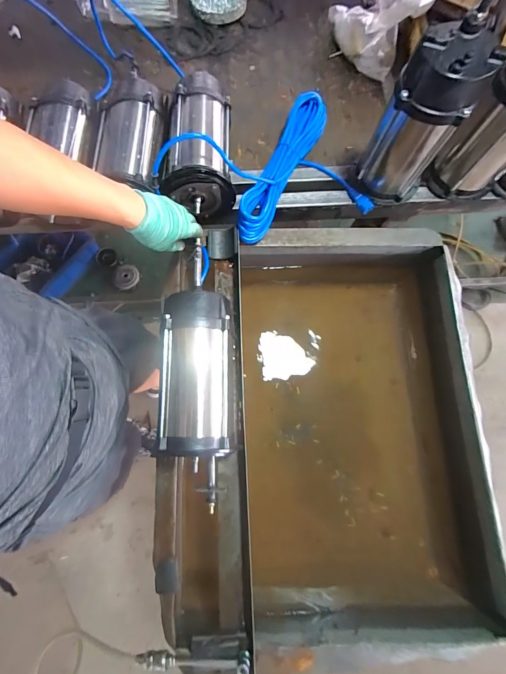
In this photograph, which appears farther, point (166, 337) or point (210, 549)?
point (210, 549)

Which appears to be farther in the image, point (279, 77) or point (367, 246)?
point (279, 77)

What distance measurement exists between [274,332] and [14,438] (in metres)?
0.66

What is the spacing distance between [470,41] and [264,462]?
801mm

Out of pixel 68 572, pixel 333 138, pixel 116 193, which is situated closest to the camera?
pixel 116 193

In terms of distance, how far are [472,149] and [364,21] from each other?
398 millimetres

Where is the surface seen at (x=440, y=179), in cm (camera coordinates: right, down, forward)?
(37.8, -32.3, 68.7)

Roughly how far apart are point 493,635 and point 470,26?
0.92m

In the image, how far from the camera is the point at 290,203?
2.223 feet

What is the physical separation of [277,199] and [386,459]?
2.094 feet

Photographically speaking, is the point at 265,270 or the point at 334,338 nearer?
the point at 265,270

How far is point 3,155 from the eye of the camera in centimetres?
30.4

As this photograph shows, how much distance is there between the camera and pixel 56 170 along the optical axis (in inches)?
13.86

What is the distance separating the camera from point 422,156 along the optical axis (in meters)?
0.58

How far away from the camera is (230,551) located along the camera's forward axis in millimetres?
521

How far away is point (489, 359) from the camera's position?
149.7 centimetres

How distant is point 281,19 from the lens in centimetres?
79.6

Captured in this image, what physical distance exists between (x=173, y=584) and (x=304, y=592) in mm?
303

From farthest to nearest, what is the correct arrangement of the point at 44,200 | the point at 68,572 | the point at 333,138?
the point at 68,572 > the point at 333,138 > the point at 44,200

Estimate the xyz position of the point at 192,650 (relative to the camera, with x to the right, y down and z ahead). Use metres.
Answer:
(-0.097, 0.480, 0.474)

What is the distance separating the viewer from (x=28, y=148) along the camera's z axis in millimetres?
325

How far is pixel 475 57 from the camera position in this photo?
1.512 ft

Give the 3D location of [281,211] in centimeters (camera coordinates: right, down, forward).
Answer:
(5.6, -27.2, 69.0)
